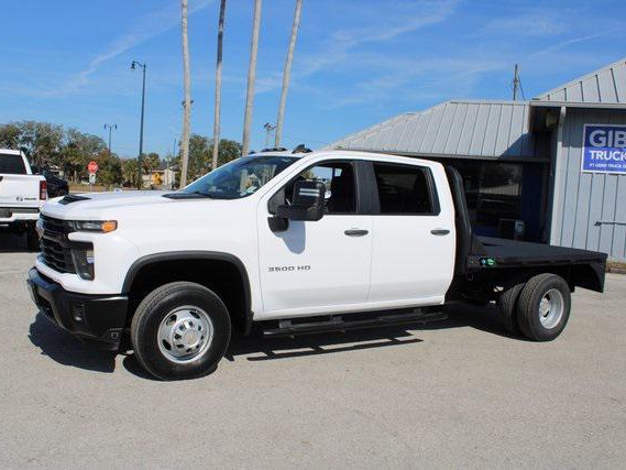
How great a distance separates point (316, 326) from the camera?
5598 millimetres

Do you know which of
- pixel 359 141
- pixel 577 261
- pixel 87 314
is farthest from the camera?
pixel 359 141

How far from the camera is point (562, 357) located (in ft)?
21.2

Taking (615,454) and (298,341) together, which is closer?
(615,454)

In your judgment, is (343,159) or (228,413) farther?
(343,159)

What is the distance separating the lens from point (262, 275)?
525 centimetres

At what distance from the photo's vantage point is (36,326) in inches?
254

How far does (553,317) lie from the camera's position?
287 inches

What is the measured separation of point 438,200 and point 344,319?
1.50 m

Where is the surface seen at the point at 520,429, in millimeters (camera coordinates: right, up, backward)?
(1440, -1348, -4436)

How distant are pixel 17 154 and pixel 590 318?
1048 cm

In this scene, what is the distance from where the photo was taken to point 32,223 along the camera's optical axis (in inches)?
461

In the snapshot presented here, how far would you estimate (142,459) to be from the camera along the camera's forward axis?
3703 millimetres

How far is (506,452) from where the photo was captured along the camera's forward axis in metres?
4.05

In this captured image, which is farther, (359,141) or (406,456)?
(359,141)

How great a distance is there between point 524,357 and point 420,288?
128 cm

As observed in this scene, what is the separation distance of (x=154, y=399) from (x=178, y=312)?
0.69 meters

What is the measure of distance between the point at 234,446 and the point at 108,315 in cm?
143

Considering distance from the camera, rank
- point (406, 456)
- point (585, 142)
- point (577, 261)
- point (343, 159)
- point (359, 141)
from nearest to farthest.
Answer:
1. point (406, 456)
2. point (343, 159)
3. point (577, 261)
4. point (585, 142)
5. point (359, 141)

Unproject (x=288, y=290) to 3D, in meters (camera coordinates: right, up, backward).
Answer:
(-0.20, -0.47, -5.41)

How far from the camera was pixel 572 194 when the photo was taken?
15.0m

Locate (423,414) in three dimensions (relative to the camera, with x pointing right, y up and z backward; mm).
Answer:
(796, -1298, -4632)

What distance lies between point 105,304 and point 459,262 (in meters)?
3.52
